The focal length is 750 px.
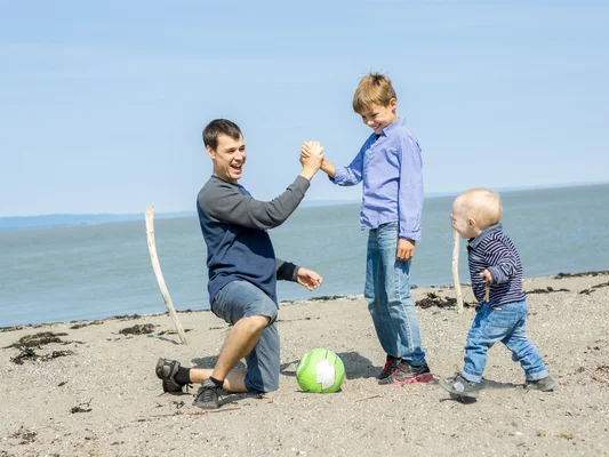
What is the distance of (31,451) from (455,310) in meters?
7.74

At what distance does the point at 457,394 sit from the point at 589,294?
23.3ft

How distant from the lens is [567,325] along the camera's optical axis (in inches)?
364

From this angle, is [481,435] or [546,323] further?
[546,323]

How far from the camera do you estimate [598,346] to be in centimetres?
787

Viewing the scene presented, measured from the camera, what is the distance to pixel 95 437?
221 inches

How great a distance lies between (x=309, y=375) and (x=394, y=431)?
5.11ft

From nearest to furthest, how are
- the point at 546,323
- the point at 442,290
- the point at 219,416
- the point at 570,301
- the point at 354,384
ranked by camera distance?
the point at 219,416 < the point at 354,384 < the point at 546,323 < the point at 570,301 < the point at 442,290

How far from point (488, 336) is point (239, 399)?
2.26m

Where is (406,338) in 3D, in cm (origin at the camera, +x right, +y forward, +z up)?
(92, 679, -99)

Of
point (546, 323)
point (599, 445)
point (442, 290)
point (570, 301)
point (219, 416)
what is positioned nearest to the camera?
point (599, 445)

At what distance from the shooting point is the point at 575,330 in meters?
8.87

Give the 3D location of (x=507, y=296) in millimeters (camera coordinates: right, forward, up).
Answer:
(1559, 5770, -521)

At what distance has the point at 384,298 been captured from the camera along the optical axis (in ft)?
22.7

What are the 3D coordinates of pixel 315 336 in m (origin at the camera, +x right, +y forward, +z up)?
(0.15, 9.87, -1.41)

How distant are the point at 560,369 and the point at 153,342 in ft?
19.7

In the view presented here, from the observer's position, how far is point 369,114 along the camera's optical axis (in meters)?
6.86

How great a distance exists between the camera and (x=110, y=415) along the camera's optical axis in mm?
6445

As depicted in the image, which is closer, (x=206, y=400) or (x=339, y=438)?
(x=339, y=438)

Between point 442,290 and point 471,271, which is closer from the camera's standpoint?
point 471,271

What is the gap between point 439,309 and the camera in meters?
12.1

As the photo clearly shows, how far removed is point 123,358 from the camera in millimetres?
9607

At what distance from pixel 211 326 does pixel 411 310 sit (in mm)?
6933
